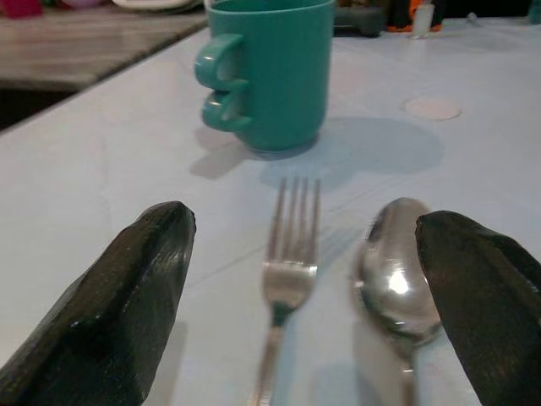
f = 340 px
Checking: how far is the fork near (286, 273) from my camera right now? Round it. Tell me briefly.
It's roughly 6 inches from the lens.
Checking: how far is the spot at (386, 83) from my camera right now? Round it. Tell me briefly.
It's 13 inches away.
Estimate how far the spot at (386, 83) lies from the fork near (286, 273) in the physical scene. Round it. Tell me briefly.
Roughly 10 inches in a straight line.
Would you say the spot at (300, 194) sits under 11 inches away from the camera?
Yep.
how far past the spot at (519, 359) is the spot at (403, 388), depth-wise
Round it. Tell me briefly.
About 2 inches further away.
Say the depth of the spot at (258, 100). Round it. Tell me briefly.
Its depth is about 8 inches.
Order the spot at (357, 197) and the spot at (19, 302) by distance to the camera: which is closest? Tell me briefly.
The spot at (19, 302) is nearer the lens.
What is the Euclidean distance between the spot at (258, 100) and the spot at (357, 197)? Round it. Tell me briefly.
Best guess: 3 inches.
